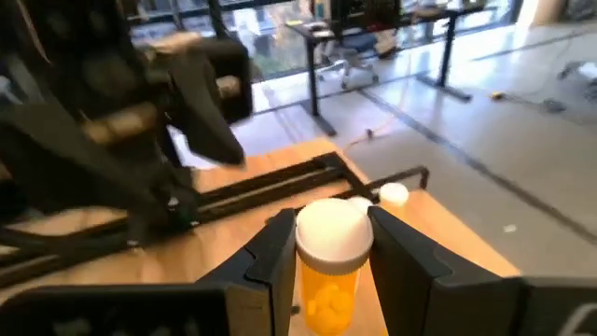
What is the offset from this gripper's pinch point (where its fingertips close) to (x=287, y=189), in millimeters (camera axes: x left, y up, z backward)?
(45, -24, -511)

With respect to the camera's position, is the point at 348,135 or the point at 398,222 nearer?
the point at 398,222

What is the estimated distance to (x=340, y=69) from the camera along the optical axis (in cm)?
347.2

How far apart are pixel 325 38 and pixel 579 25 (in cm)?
432.6

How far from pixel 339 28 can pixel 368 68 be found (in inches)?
58.54

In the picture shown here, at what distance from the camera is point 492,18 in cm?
424.7

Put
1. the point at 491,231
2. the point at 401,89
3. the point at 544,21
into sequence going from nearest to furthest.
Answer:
the point at 491,231, the point at 401,89, the point at 544,21

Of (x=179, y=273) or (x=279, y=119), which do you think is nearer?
(x=179, y=273)

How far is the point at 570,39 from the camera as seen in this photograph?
147.67 inches

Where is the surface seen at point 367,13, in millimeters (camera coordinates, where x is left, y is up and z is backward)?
(-424, 1047, -2030)

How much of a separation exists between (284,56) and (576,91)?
2.905m

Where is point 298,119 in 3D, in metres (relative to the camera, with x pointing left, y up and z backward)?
(0.058, 0.439, -2.749)

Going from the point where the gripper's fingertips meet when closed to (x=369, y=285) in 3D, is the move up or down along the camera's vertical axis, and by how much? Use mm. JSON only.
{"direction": "down", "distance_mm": 97}

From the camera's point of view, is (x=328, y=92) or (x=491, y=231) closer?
(x=491, y=231)

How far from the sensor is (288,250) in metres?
0.080

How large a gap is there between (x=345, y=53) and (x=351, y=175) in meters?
2.904

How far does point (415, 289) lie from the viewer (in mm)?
66

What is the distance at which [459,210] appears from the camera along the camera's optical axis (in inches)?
66.20

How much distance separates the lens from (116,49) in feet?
0.589

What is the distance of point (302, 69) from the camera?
146.88 inches

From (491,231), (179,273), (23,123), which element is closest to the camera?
(23,123)

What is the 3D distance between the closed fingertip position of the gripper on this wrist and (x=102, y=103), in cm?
13.2

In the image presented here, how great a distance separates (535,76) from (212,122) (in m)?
3.834

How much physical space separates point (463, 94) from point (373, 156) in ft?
4.295

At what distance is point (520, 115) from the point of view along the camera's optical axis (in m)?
2.441

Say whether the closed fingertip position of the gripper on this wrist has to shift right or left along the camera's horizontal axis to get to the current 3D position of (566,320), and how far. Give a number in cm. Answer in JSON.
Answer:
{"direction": "right", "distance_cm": 2.1}

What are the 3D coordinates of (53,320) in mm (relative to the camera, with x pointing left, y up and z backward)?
(30, -18, -36)
